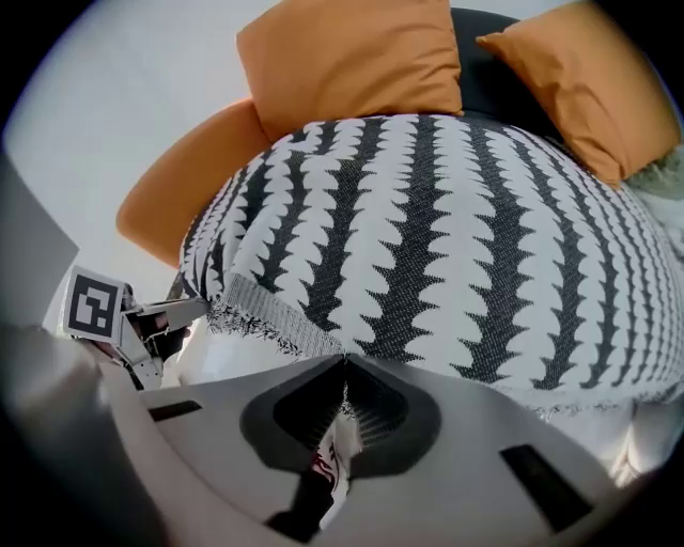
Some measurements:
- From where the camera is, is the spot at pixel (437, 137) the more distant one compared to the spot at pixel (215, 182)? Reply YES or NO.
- NO.
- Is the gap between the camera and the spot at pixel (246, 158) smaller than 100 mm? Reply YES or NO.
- NO.
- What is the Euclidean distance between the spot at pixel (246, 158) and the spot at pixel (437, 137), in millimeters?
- 439 mm.
